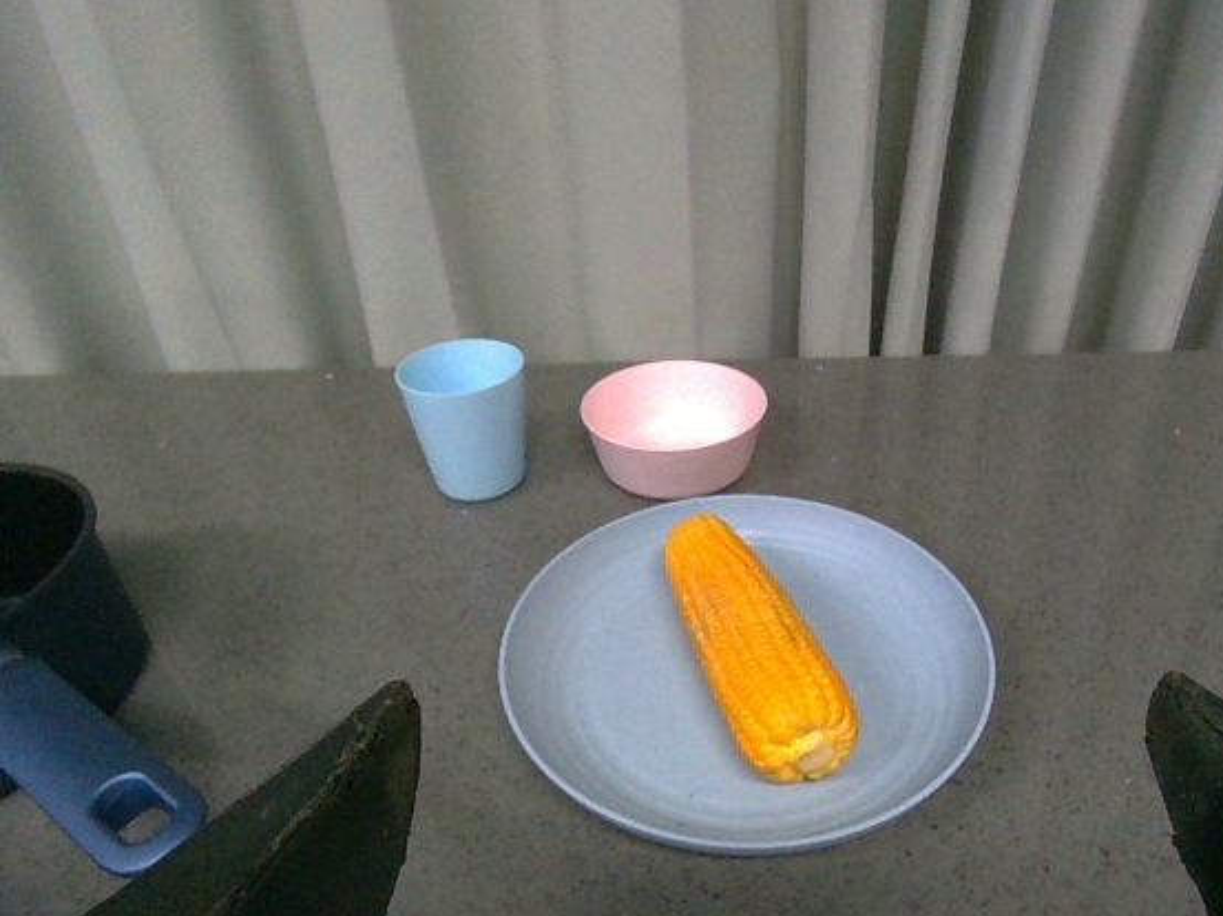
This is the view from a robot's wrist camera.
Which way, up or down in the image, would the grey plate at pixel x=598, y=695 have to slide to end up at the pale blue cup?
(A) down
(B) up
(B) up

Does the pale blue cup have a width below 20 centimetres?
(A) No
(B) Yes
(B) Yes

